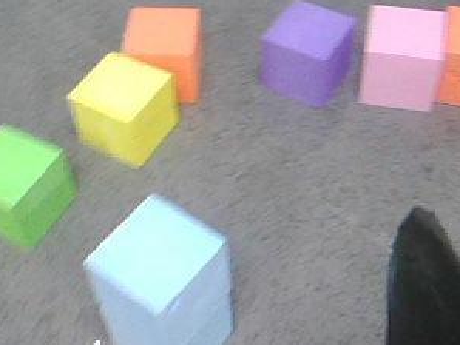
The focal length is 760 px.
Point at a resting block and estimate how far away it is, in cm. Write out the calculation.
Pixel: (307, 48)
Edges: (292, 95), (321, 6)
Size in pixels = sqrt((321 - 292)^2 + (95 - 6)^2) = 94 px
Actual size ≈ 8.1 cm
Distance = focal length * actual size / size in pixels = 760 * 8.1 / 94 = 65.5 cm
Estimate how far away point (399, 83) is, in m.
0.634
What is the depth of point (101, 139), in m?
0.633
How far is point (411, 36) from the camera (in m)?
0.624
